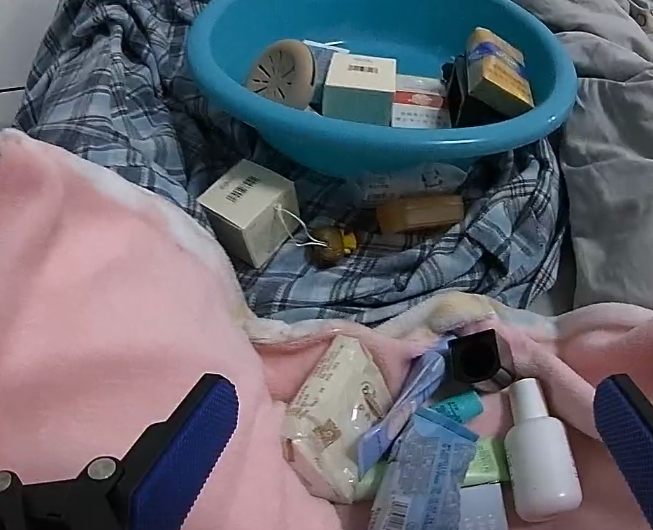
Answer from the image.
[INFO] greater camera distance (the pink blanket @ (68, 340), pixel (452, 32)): Pixel (452, 32)
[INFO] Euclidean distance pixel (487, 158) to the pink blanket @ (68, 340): 32.5 centimeters
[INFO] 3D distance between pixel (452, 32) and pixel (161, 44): 32.4 centimeters
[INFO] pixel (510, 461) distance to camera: 21.7 centimeters
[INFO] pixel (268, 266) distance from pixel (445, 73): 26.2 centimeters
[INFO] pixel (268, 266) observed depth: 30.3 centimeters
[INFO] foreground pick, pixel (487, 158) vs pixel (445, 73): Pixel (487, 158)
